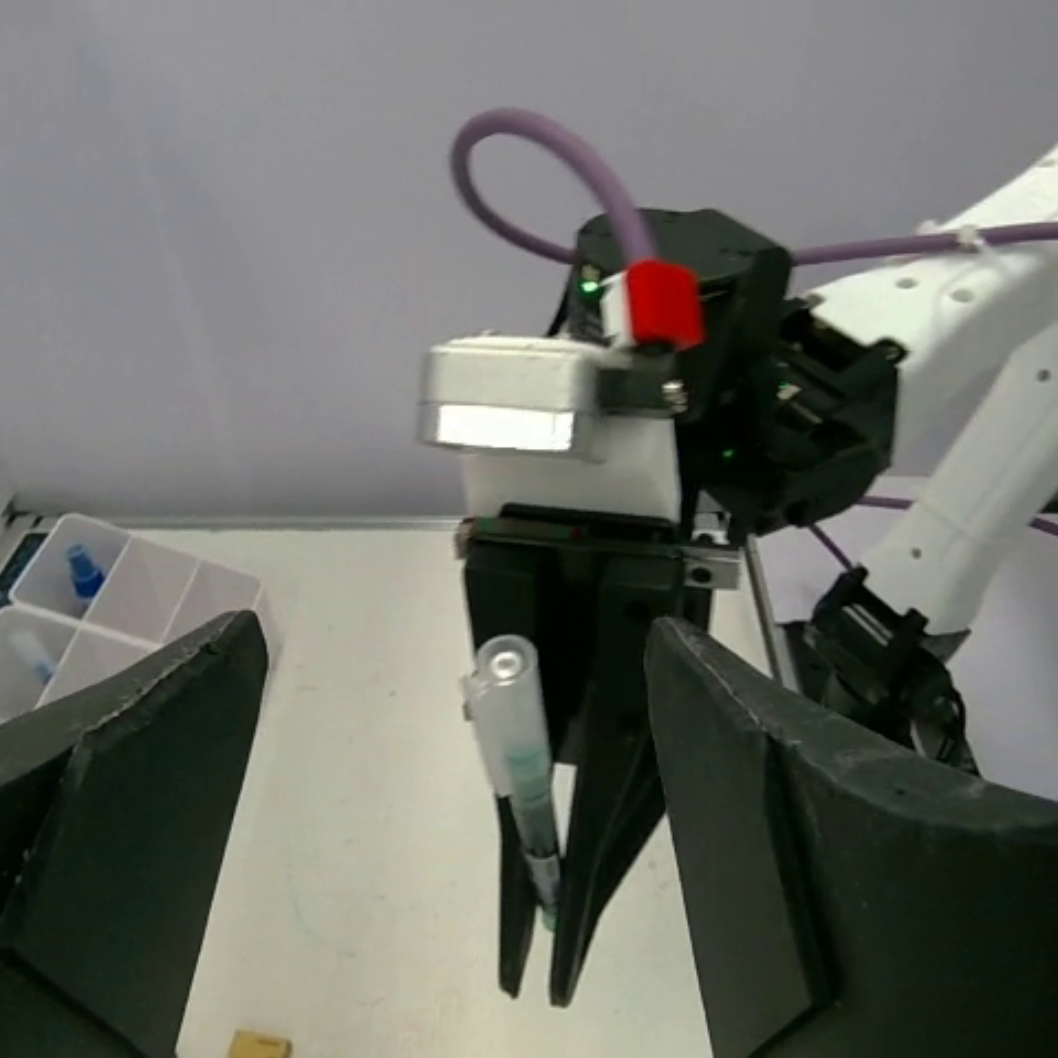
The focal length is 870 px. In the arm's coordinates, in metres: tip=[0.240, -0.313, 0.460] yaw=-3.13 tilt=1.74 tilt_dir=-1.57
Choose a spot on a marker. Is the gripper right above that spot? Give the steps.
Marker: at (505, 710)
Going straight down, the gripper lands at: (496, 970)
Offset right in the image ≈ 0.008 m
Offset up in the image ≈ 0.007 m
Image right, in the arm's axes = (cos(yaw), sin(yaw)) = (cos(-3.13), sin(-3.13)) = (-1.000, -0.012)
Image up, in the arm's axes = (-sin(yaw), cos(yaw)) = (0.012, -1.000)
Move = offset right × image right + offset up × image up = 0.008 × (-1.000, -0.012) + 0.007 × (0.012, -1.000) = (-0.008, -0.007) m
Goal = tip + move = (0.240, -0.313) + (-0.008, -0.007) = (0.232, -0.320) m
Length of the move = √((-0.008)² + (-0.007)²) = 0.011 m
Lined up (within 0.02 m)? 0.011 < 0.02, so yes
